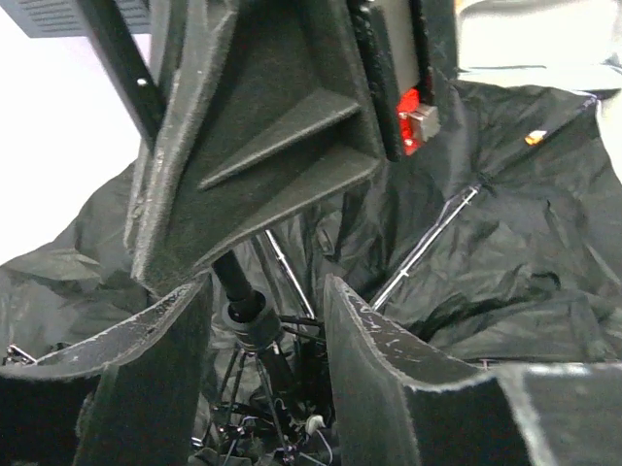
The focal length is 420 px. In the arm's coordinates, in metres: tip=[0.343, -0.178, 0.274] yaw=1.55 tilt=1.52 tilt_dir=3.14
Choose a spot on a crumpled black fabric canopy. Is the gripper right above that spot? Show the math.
Crumpled black fabric canopy: at (506, 243)
Where the gripper would land: (268, 284)
Error right in the image ≈ 0.112 m
Error up in the image ≈ 0.095 m
Image right, in the arm's axes = (cos(yaw), sin(yaw)) = (cos(1.55), sin(1.55)) = (0.021, 1.000)
Image up, in the arm's axes = (-sin(yaw), cos(yaw)) = (-1.000, 0.021)
Move = error right × image right + error up × image up = 0.112 × (0.021, 1.000) + 0.095 × (-1.000, 0.021) = (-0.093, 0.114) m
Goal = tip + move = (0.343, -0.178) + (-0.093, 0.114) = (0.250, -0.064) m
Distance to move = √((-0.093)² + 0.114²) = 0.147 m
Lined up (within 0.02 m)? 0.147 ≥ 0.02, so no
